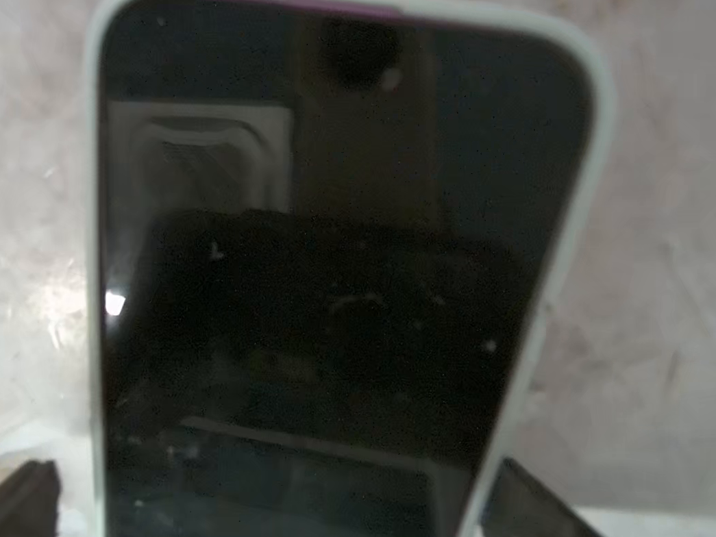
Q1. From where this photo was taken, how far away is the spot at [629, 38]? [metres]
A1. About 0.073 m.

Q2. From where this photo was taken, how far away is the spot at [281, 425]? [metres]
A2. About 0.085 m.

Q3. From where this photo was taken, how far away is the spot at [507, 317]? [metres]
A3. About 0.077 m.

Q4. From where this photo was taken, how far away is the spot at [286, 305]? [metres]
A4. About 0.075 m.

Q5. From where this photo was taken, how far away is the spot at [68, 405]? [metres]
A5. About 0.095 m.

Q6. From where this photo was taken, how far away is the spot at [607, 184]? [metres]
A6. About 0.082 m.

